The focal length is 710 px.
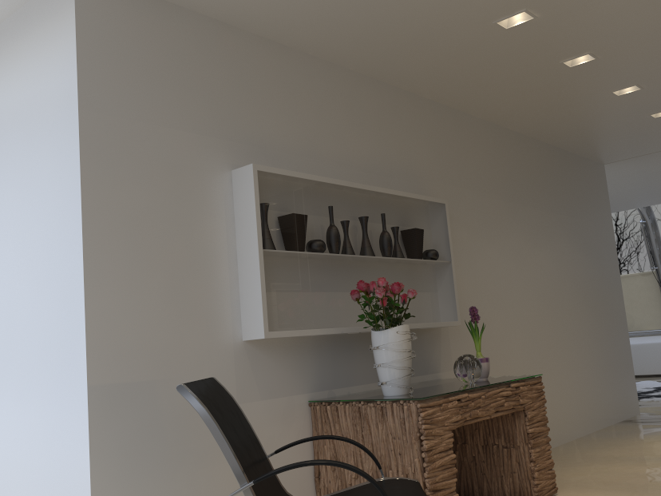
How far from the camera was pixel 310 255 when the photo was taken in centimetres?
398

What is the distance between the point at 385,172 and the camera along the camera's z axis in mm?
4945

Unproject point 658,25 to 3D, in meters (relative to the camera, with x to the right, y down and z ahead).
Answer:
(2.11, -1.43, 4.50)

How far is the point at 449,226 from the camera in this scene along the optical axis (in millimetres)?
5152

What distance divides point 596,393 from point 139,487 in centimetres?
532

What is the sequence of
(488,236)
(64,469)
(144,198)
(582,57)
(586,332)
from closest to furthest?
(64,469)
(144,198)
(582,57)
(488,236)
(586,332)

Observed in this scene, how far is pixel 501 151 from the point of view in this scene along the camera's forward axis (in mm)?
6361

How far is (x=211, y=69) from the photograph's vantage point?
3871 millimetres

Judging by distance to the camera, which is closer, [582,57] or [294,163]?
[294,163]

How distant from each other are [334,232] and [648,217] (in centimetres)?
1037

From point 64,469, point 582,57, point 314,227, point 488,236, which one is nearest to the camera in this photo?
point 64,469

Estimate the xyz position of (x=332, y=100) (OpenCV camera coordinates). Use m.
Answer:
(0.01, -0.97, 4.63)

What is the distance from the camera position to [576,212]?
7464 mm

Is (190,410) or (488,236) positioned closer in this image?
(190,410)

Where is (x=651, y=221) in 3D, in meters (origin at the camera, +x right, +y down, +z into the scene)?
(5.80, -0.48, 12.71)

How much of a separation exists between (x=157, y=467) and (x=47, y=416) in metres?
0.56

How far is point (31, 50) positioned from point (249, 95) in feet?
3.77

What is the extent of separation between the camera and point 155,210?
11.3ft

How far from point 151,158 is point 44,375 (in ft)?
3.72

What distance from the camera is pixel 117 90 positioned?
134 inches

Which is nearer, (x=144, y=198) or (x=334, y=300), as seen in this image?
(x=144, y=198)

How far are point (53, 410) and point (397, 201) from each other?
8.12 feet

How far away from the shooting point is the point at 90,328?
310 centimetres
